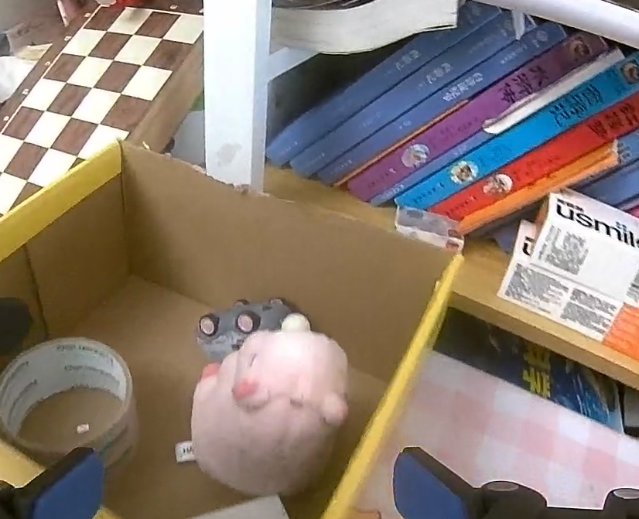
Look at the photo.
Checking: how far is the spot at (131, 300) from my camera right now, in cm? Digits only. 41.9
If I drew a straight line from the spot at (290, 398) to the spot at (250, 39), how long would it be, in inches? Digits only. 8.9
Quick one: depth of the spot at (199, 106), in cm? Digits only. 47.5
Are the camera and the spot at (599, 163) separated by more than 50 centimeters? No
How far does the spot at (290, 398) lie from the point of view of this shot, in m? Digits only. 0.244
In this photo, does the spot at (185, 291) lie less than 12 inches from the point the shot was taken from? No
